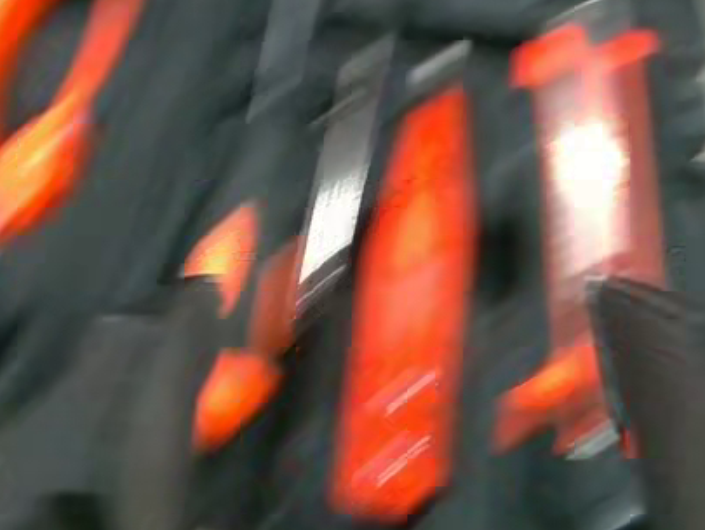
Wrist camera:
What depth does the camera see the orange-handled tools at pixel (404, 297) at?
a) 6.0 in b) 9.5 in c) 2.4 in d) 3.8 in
a)
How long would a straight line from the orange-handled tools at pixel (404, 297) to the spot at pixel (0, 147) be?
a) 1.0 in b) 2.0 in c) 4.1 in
c)
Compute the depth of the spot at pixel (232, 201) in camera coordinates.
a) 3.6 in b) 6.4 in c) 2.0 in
b)
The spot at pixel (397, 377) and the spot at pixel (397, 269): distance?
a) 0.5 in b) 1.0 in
b)
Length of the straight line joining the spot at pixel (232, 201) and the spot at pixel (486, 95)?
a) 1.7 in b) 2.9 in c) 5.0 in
b)
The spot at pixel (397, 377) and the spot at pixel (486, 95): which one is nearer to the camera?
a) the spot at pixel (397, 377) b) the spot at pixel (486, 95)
a)
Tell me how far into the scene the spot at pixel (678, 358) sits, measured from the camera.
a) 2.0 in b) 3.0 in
b)
